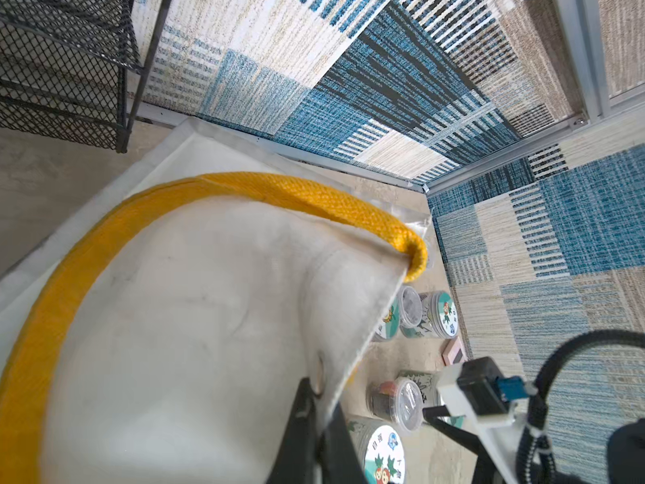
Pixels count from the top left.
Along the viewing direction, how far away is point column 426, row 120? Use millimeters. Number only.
514
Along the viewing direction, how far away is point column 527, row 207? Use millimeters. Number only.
685
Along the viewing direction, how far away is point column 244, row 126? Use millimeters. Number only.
427
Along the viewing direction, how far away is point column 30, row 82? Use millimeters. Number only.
260
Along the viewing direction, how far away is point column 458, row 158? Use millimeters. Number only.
698
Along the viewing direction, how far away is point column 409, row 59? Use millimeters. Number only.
368
